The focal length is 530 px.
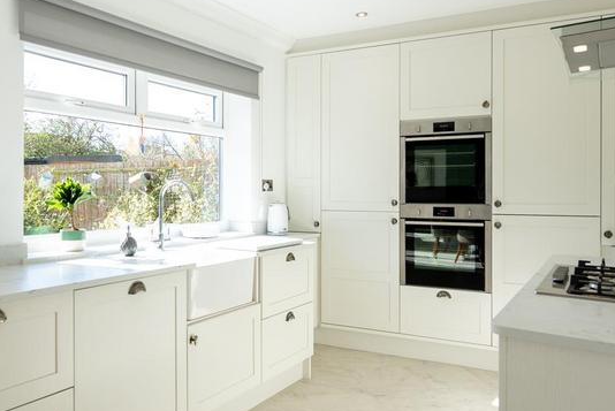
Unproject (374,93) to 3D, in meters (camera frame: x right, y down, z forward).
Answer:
(0.45, -0.80, 3.89)

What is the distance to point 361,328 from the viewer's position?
396 cm

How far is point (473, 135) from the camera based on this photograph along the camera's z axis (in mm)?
3663

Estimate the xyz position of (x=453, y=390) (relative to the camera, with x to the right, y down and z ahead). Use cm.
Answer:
(82, 109, 331)

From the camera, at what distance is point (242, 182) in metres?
3.79

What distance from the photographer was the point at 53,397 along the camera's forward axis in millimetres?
1647

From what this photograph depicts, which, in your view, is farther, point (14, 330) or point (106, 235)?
point (106, 235)

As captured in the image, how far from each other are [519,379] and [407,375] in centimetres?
240

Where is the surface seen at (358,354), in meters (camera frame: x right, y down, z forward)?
(0.34, 1.07, 3.96)

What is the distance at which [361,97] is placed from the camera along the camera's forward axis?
393cm

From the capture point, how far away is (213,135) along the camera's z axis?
3.68 metres

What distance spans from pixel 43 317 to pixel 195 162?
206cm

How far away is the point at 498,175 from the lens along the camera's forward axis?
11.9ft

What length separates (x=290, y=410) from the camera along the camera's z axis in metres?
2.90

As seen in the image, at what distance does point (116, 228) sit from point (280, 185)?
1.60 m

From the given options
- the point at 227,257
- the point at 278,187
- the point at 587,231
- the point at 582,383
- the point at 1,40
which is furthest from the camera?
the point at 278,187

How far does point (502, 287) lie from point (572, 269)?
4.66 feet

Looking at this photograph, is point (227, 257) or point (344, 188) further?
point (344, 188)

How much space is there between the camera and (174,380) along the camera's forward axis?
221 centimetres

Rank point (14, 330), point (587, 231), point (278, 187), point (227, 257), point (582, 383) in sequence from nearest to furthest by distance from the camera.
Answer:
point (582, 383) < point (14, 330) < point (227, 257) < point (587, 231) < point (278, 187)

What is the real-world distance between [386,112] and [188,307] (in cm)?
220

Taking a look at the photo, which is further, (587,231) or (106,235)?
(587,231)

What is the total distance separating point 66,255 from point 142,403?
0.79 meters
